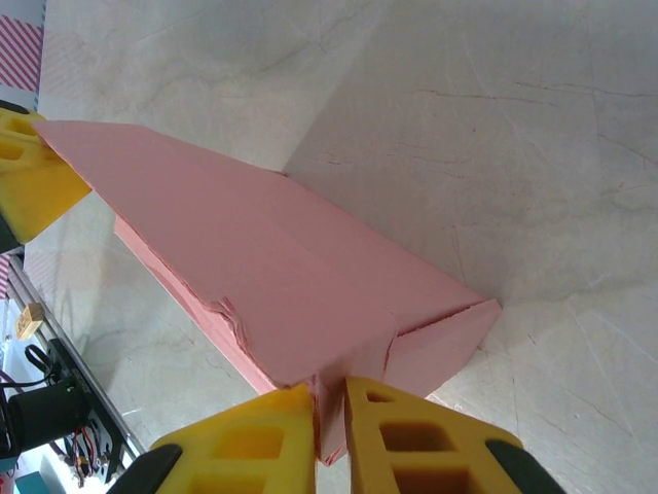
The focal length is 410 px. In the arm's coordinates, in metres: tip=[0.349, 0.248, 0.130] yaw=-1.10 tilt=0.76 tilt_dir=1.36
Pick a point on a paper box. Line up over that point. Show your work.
Paper box: pixel (298, 290)
Spot straight below the gripper: (395, 366)
Offset right in the picture ≈ -0.014 m
Offset up in the picture ≈ 0.024 m
Picture right, in the arm's axes = (cos(yaw), sin(yaw)) = (cos(-1.10), sin(-1.10)) = (0.454, -0.891)
Picture up, in the arm's axes = (-sin(yaw), cos(yaw)) = (0.891, 0.454)
Move = offset right × picture right + offset up × picture up = -0.014 × (0.454, -0.891) + 0.024 × (0.891, 0.454) = (0.015, 0.023) m
Target = tip + move = (0.349, 0.248) + (0.015, 0.023) = (0.364, 0.271) m
Distance to move = √(0.015² + 0.023²) = 0.027 m
Already lined up (within 0.02 m)? 0.027 ≥ 0.02, so no
